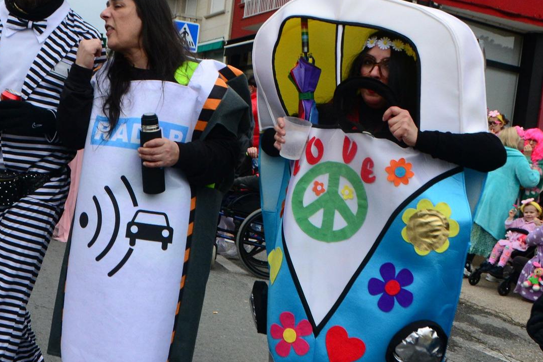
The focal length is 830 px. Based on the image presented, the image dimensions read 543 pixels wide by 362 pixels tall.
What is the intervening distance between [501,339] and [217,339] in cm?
260

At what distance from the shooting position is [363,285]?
8.91 ft

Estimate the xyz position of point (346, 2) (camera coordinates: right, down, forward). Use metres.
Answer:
(0.26, -0.61, 2.85)

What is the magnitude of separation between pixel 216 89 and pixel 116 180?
0.51m

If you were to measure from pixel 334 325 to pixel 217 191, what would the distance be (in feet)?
2.39

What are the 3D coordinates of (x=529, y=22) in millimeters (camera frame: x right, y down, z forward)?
(5691, -3494, 18481)

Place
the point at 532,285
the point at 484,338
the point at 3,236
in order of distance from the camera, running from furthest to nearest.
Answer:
the point at 532,285 → the point at 484,338 → the point at 3,236

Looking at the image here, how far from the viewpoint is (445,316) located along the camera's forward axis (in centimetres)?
271

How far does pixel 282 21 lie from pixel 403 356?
1.26m

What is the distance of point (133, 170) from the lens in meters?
2.93

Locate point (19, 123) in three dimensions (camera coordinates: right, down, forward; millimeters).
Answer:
(-945, -215, 3106)

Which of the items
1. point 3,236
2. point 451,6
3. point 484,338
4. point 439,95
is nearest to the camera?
point 439,95

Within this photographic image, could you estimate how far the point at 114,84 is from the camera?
119 inches

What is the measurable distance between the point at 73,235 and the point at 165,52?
745mm

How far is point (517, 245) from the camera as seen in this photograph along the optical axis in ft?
28.8

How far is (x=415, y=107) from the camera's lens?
2782mm

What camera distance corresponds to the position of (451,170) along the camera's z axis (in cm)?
269

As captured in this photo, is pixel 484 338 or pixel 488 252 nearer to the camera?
pixel 484 338

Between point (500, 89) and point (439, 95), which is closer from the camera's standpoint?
point (439, 95)

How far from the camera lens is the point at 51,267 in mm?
7115

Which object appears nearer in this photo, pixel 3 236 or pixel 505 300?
pixel 3 236

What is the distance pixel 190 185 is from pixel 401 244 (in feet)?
2.65

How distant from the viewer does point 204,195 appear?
309 cm
